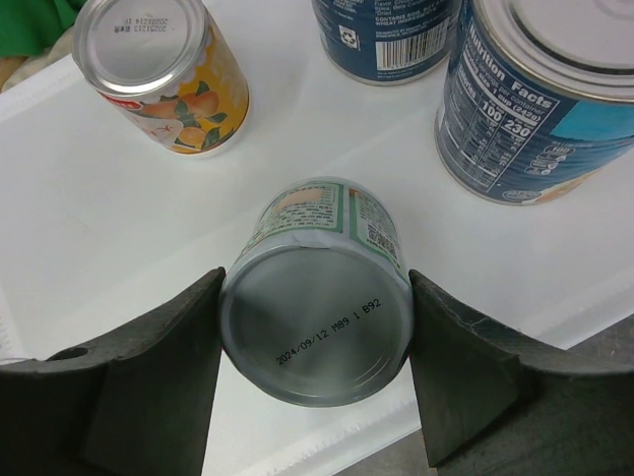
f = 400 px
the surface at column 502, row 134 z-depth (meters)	0.144
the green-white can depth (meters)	0.120
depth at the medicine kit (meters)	not in this picture
